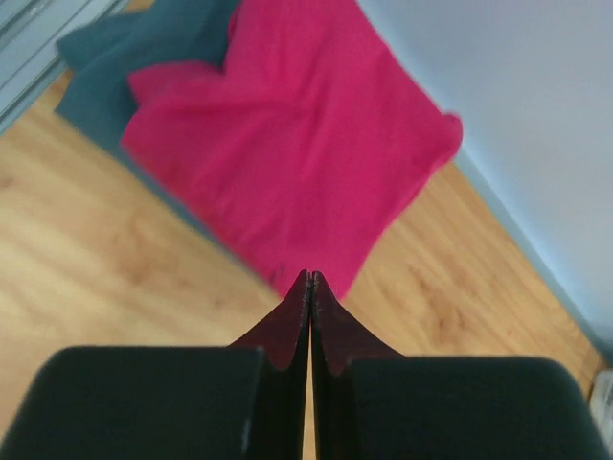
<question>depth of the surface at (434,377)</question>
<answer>3.2 cm</answer>
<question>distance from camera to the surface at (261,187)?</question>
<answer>25.3 cm</answer>
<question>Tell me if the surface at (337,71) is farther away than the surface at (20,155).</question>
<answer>yes</answer>
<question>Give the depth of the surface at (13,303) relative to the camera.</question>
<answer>23.0 cm</answer>
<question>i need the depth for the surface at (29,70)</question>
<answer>22.7 cm</answer>
